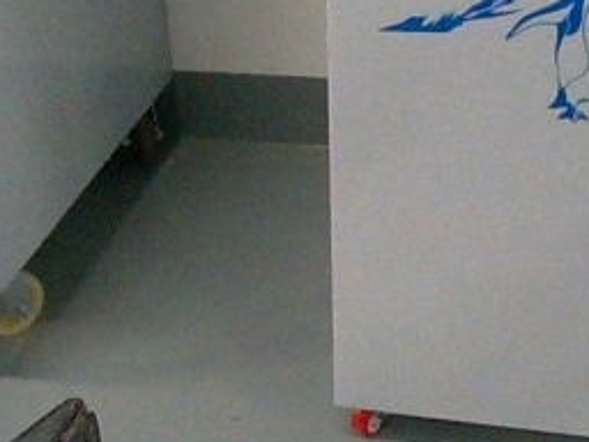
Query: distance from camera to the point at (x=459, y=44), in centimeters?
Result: 56.8 cm from the camera.
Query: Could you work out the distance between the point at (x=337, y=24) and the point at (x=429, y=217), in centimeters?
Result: Around 15.1 cm, point to point.
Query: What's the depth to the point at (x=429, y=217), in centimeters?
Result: Somewhere near 64.1 cm.
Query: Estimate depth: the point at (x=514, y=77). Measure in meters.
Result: 0.576 m from the camera.
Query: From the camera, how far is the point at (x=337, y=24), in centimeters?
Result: The camera is 57.9 cm from the point at (x=337, y=24).
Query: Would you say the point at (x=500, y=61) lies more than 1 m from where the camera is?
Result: No.
